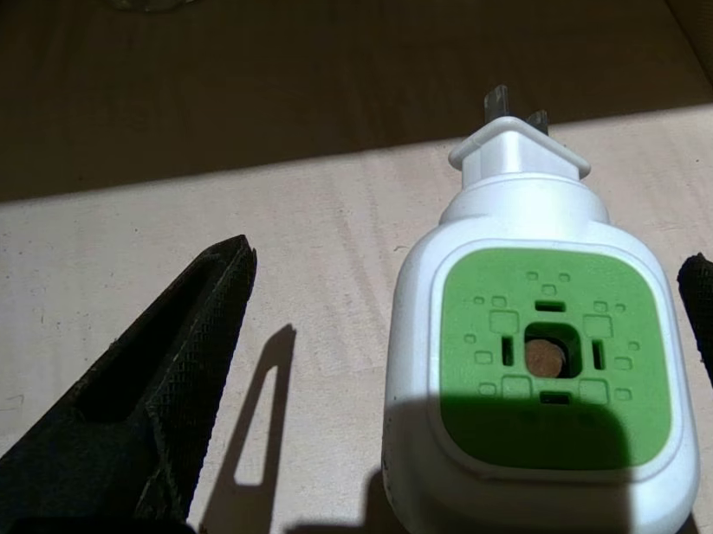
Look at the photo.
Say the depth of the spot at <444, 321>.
roughly 0.092 m
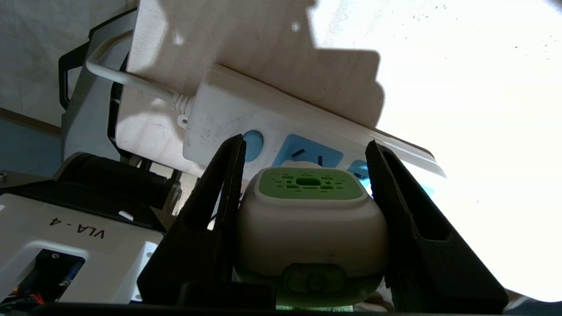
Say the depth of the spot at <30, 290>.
roughly 0.374 m
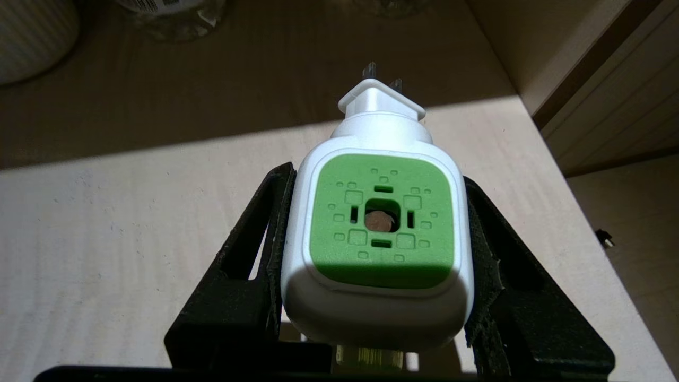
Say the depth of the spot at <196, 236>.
roughly 0.185 m
